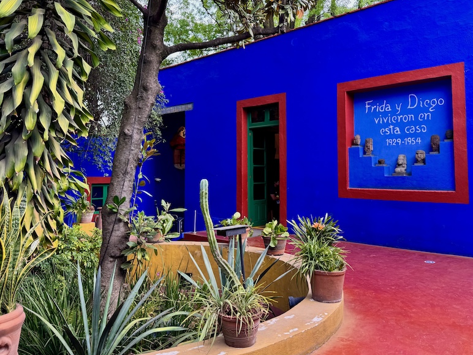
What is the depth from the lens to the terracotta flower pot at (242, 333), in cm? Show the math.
Opposite edges: (220, 326), (258, 326)
Real size across the view ≈ 20.2 cm
Apparent size = 258 - 220 = 38 px
Focal length ≈ 410 px
Depth = focal length · real size / apparent size = 410 · 20.2 / 38 = 217.9 cm
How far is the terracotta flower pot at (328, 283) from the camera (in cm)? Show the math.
Opposite edges: (310, 284), (343, 284)
Real size across the view ≈ 24.5 cm
Apparent size = 343 - 310 = 33 px
Depth = focal length · real size / apparent size = 410 · 24.5 / 33 = 304.4 cm
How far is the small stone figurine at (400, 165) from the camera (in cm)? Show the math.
Opposite edges: (402, 154), (402, 174)
Real size across the view ≈ 30.5 cm
Apparent size = 174 - 154 = 20 px
Depth = focal length · real size / apparent size = 410 · 30.5 / 20 = 625.2 cm
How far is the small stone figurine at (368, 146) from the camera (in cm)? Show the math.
Opposite edges: (368, 137), (368, 155)
Real size across the view ≈ 28.1 cm
Apparent size = 155 - 137 = 18 px
Depth = focal length · real size / apparent size = 410 · 28.1 / 18 = 640.1 cm
